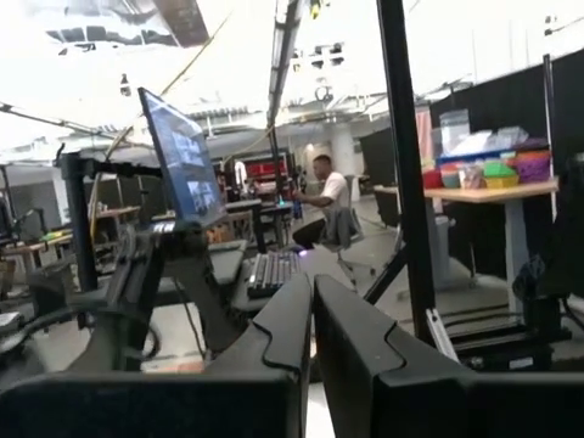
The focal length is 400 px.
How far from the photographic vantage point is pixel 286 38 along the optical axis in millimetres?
3232

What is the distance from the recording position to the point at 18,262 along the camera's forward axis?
4.272m

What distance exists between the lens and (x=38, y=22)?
3.177 m

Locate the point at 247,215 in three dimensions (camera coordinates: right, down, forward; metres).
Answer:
(-0.435, -0.030, 3.821)

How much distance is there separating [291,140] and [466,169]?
317.7 centimetres

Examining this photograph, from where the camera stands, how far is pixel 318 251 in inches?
61.77

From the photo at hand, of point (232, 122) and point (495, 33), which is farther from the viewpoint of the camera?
point (232, 122)

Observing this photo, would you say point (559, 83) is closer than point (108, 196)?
Yes

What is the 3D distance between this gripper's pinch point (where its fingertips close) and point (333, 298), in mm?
21

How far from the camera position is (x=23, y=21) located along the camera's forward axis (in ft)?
10.246

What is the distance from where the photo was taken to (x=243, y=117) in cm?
516.4

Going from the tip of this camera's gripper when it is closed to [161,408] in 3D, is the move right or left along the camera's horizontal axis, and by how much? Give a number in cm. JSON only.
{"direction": "left", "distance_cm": 1.7}

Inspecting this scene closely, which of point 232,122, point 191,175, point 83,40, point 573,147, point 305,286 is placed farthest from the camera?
point 232,122

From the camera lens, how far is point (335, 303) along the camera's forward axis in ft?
0.281

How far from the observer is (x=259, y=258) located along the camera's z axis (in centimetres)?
141.5

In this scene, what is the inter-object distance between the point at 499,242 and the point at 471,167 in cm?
115.7

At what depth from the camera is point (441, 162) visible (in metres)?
2.747

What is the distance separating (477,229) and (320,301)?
12.178 ft

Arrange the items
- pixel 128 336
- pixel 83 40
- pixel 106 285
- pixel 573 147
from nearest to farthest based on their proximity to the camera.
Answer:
pixel 128 336
pixel 106 285
pixel 573 147
pixel 83 40

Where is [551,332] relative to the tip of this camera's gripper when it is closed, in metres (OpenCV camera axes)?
(0.494, 0.199, 0.662)

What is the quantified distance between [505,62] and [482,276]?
1998mm

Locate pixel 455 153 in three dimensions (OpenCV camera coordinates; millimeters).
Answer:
(1086, -433, 2666)

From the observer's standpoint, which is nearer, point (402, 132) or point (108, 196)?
point (402, 132)

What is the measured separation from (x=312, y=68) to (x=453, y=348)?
4865 millimetres

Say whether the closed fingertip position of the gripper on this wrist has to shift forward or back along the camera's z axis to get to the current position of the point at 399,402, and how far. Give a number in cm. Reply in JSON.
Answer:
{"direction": "back", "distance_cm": 5.8}

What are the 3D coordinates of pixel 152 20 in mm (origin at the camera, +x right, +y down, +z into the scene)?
(-1271, -1813, 3533)

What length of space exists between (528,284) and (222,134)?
4635mm
